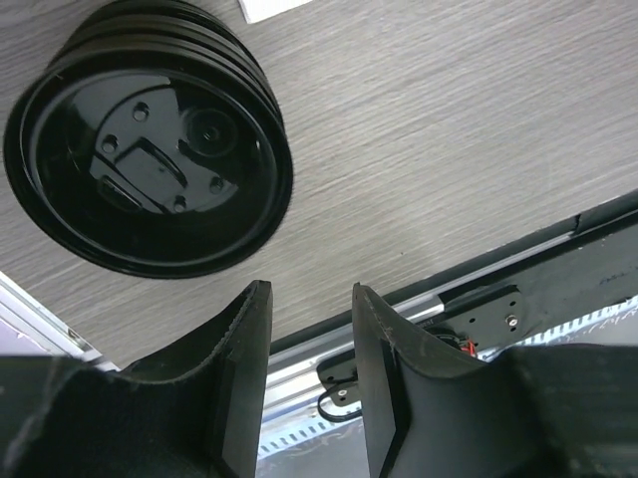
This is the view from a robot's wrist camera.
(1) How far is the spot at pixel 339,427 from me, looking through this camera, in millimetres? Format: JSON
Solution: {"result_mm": 431}
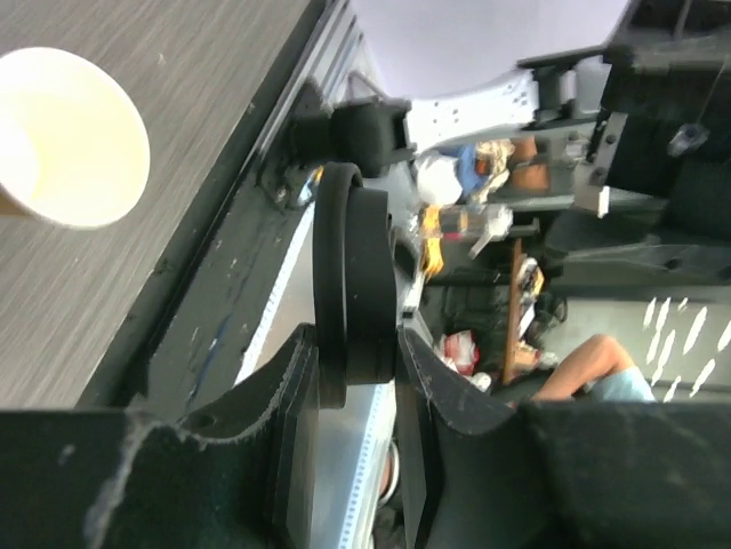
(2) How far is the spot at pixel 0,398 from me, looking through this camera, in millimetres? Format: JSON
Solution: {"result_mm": 279}
